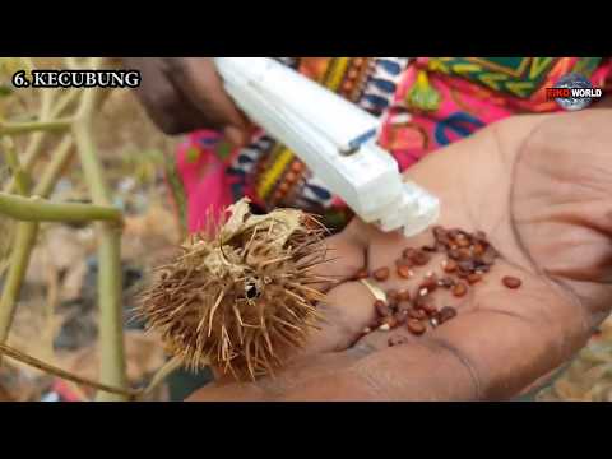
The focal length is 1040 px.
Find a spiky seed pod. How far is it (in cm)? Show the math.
Position in the image: (240, 292)
Endpoints: (167, 349), (323, 227)
Apparent size = √((323 - 167)² + (349 - 227)²) = 198 px
Actual size ≈ 4.9 cm
Distance from the camera = focal length × actual size / apparent size = 1040 × 4.9 / 198 = 25.7 cm
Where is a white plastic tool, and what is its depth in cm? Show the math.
Position in the image: (330, 142)
Endpoints: (216, 58), (427, 226)
Apparent size = √((427 - 216)² + (226 - 58)²) = 270 px
Actual size ≈ 8.4 cm
Distance from the camera = focal length × actual size / apparent size = 1040 × 8.4 / 270 = 32.4 cm
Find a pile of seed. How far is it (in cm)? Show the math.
Position in the image: (451, 279)
Endpoints: (364, 330), (488, 242)
Apparent size = √((488 - 364)² + (330 - 242)²) = 152 px
Actual size ≈ 4.8 cm
Distance from the camera = focal length × actual size / apparent size = 1040 × 4.8 / 152 = 32.8 cm
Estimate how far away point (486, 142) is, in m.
0.367
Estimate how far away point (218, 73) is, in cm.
36.5
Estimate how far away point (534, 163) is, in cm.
34.6
